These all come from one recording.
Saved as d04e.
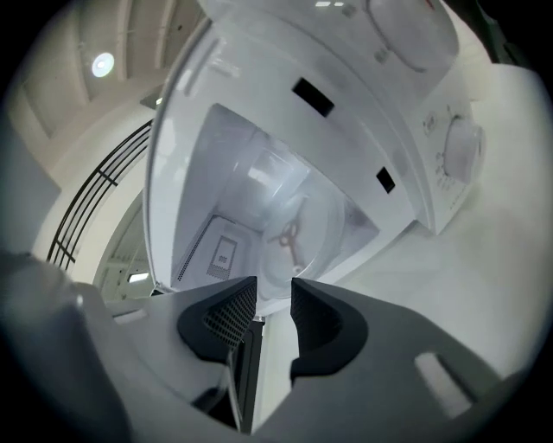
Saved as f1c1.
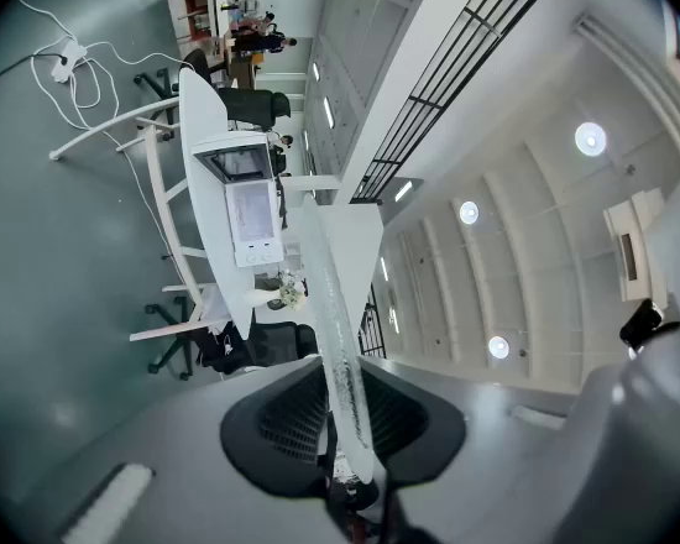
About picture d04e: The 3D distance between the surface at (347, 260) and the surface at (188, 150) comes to 19.1 centimetres.
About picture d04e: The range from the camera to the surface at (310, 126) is 6.5 centimetres.
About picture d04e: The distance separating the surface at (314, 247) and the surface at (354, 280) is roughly 8.1 centimetres.
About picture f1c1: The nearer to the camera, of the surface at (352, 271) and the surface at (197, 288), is the surface at (197, 288).
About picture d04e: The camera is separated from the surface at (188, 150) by 6.4 centimetres.
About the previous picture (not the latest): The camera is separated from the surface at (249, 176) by 36.4 centimetres.
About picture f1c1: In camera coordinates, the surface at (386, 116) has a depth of 223.0 centimetres.
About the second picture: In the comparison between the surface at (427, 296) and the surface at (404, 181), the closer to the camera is the surface at (404, 181).
